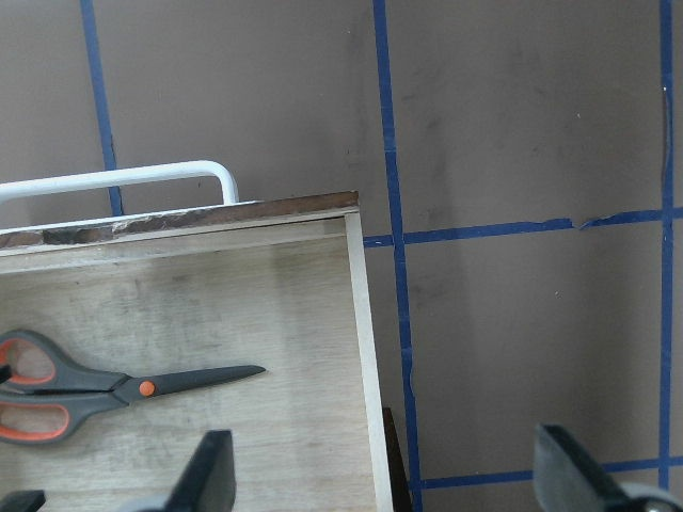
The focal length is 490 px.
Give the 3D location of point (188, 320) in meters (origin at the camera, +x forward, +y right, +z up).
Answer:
(0.345, -0.111, -0.047)

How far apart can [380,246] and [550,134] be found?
0.576ft

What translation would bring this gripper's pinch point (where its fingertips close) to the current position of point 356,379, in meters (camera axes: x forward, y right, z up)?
(0.182, -0.005, -0.028)

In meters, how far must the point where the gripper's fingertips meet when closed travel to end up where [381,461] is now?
0.152

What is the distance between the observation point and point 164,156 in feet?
1.412

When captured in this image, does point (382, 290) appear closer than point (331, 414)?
No

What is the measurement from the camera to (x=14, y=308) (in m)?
0.347

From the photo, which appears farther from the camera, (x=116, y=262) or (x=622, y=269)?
(x=622, y=269)

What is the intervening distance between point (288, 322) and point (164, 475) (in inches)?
5.46

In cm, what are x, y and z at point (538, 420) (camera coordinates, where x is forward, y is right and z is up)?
(46.6, 18.0, -15.9)

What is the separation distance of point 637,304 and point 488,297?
13.7 cm

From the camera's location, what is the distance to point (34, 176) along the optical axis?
433mm

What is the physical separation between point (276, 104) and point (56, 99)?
0.191 metres

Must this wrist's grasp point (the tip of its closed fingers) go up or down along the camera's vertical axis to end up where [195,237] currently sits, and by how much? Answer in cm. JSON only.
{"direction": "up", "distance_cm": 7.0}

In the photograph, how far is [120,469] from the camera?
346mm

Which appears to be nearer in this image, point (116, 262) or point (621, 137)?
point (116, 262)

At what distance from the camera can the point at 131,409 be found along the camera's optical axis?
13.61 inches

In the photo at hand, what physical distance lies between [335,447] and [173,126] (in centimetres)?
29.5

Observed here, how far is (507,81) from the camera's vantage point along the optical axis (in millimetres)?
420

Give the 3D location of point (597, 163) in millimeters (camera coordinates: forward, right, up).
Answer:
(430, 217, 78)

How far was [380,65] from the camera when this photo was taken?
41.8cm

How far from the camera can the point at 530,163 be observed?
16.93 inches

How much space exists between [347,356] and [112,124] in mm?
287

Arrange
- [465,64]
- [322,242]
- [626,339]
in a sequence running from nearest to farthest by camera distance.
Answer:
1. [322,242]
2. [465,64]
3. [626,339]

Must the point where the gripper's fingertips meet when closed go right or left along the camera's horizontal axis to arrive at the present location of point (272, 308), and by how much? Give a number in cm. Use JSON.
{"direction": "left", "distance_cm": 6.3}

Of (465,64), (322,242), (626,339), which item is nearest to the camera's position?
(322,242)

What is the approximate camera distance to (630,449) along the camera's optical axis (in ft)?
1.541
